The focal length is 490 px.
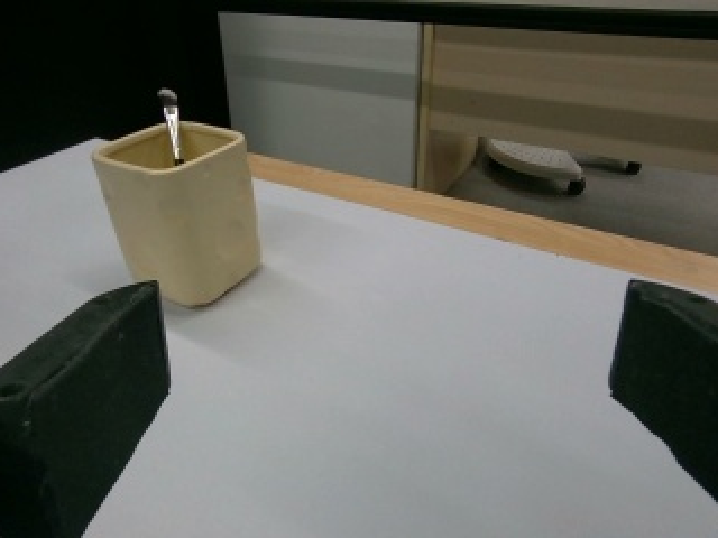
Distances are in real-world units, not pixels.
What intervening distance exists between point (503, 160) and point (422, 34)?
0.705 meters

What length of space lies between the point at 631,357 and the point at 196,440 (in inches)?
9.08

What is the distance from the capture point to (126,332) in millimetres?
76

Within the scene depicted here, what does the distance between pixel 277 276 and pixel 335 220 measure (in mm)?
97

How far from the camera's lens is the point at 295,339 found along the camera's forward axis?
12.69 inches

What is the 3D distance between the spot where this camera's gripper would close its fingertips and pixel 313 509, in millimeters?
157

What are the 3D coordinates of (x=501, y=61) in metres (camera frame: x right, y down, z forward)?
(0.385, -0.561, 1.322)

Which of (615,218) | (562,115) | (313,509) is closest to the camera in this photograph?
(313,509)

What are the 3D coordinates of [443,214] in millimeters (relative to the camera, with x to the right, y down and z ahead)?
(86, -56, 503)

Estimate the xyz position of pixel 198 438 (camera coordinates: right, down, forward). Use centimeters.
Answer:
(-8.6, 9.1, 25.9)

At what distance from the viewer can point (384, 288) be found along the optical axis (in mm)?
367

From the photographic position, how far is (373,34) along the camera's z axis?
143.6 cm

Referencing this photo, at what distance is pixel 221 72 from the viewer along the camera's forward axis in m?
1.512

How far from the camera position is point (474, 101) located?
4.662ft

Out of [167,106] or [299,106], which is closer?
[167,106]

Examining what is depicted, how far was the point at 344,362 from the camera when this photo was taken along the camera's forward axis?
30.5 cm

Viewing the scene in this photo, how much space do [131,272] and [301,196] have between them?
0.639 feet

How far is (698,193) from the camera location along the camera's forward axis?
71.51 inches

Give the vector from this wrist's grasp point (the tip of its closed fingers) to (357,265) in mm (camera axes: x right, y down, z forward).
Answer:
(-7, -9, 280)

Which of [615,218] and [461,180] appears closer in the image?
[615,218]

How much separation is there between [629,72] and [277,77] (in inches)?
42.19

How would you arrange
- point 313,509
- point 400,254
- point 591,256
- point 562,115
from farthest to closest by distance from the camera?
point 562,115, point 591,256, point 400,254, point 313,509

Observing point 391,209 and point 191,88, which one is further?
point 191,88

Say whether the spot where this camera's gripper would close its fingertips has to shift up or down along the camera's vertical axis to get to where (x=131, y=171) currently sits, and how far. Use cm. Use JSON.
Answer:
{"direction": "up", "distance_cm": 6.5}

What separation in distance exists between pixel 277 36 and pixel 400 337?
153.9cm

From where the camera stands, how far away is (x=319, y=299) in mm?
358

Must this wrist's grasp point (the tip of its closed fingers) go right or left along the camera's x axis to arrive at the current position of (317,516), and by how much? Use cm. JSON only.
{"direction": "left", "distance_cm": 2.5}
